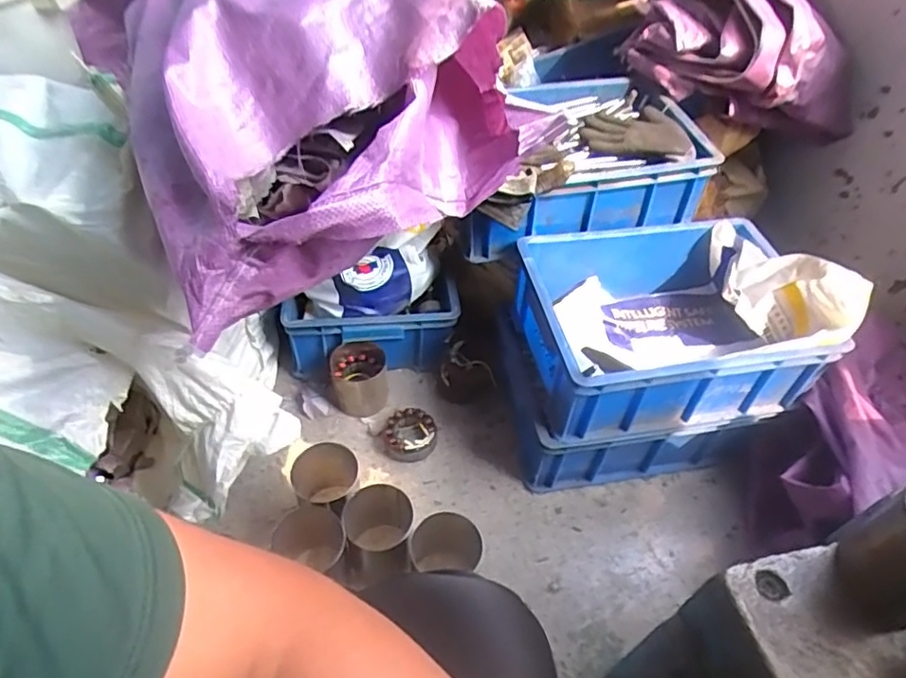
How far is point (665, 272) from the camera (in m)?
0.850
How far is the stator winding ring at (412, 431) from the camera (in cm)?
100.2
